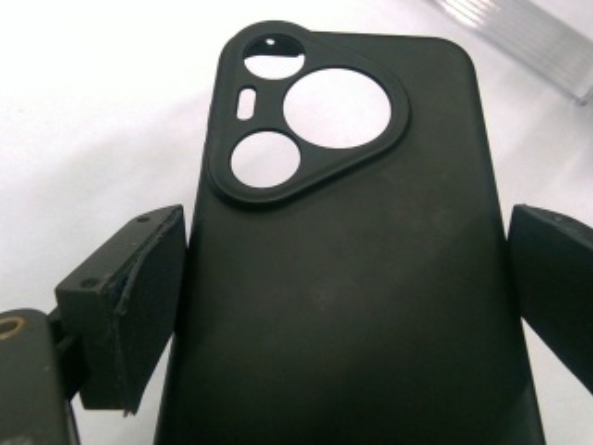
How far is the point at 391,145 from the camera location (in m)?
0.097

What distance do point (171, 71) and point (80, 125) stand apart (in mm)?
59

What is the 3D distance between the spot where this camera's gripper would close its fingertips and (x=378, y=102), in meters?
0.161

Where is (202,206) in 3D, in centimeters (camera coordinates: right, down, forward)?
(-2.2, -0.4, 9.6)

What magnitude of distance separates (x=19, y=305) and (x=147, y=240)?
11.2cm

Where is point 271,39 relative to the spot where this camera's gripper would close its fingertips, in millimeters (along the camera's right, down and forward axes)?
(-19, -58, 2)

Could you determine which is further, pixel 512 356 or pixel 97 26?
pixel 97 26

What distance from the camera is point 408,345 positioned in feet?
0.267

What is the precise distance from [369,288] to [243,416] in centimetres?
3.6

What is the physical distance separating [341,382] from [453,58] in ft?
0.289

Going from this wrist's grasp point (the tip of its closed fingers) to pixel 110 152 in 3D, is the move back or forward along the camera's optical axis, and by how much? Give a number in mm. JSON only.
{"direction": "forward", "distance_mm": 81}

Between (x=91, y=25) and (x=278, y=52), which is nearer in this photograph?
(x=278, y=52)

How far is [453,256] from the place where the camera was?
0.289 ft

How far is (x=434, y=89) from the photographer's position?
0.104 meters

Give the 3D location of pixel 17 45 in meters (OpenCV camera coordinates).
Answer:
(-0.149, -0.094, 0.214)

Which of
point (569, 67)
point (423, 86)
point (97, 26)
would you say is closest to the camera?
point (423, 86)

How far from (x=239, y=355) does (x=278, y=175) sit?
0.133 metres

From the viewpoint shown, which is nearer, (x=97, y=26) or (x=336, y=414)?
(x=336, y=414)

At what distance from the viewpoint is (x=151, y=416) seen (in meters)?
0.143

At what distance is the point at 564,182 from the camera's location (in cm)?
24.4

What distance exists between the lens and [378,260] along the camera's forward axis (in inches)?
3.47

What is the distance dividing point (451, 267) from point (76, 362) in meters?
0.074

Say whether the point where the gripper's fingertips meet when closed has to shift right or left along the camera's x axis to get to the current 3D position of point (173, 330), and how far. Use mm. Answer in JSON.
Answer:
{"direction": "left", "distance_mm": 39}

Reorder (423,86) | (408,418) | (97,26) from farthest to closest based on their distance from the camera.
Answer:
1. (97,26)
2. (423,86)
3. (408,418)

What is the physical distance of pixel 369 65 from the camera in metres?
0.104

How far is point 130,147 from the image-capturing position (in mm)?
197

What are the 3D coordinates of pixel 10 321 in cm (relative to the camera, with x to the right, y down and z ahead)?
(-4.5, 1.6, 6.4)
